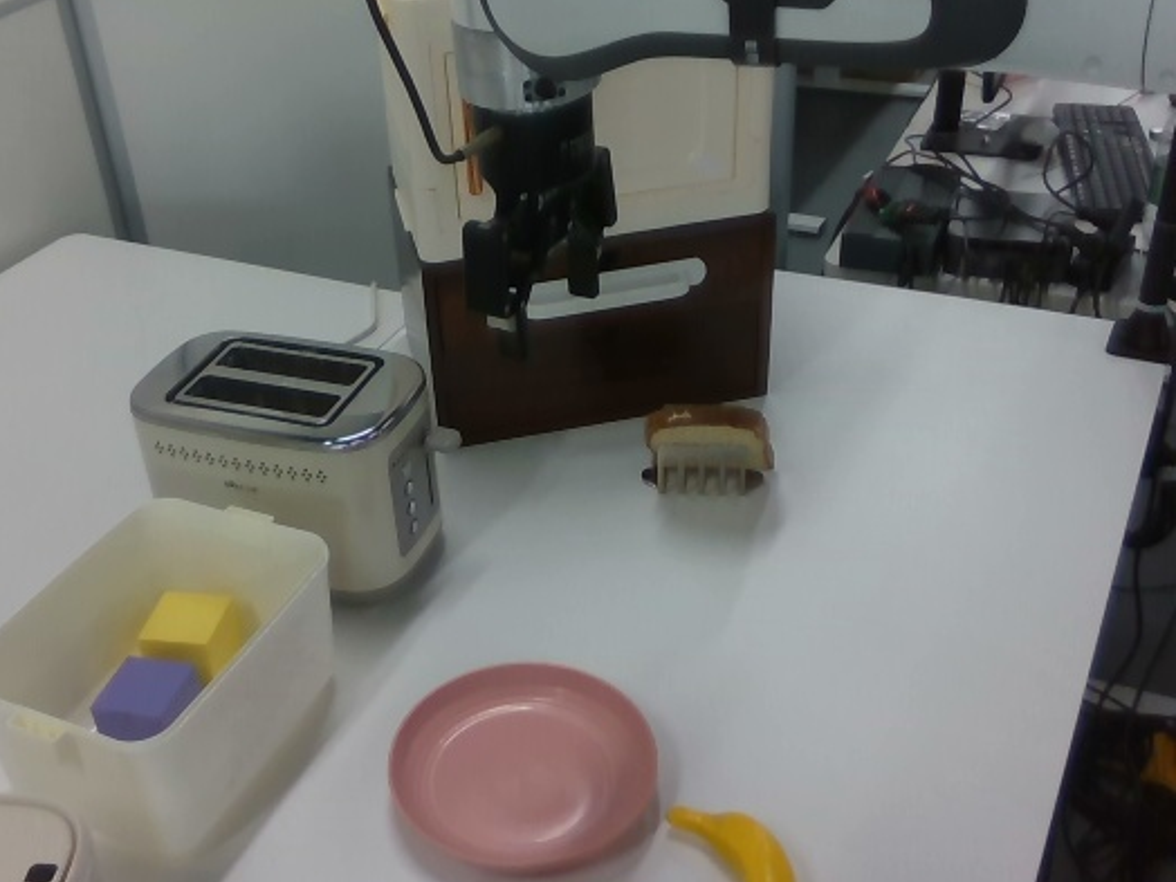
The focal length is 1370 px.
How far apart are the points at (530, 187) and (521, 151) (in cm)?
2.4
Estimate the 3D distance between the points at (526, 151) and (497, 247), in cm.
6.1
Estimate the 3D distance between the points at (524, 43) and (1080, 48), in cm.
25.3
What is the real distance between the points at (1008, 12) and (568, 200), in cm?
33.9
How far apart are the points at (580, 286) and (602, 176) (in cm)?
8.2
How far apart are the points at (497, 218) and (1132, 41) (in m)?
0.375
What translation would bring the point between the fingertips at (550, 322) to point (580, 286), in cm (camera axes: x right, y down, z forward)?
2.2, -2.7, 2.6
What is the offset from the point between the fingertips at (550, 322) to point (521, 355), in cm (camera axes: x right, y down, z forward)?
-2.2, 2.4, -3.8
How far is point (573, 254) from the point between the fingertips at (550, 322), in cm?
5.3
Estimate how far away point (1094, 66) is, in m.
0.607
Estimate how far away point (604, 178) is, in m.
0.922
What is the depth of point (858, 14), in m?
0.604
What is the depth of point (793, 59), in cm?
62.9
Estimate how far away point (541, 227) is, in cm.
86.5
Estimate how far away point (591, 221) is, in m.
0.911
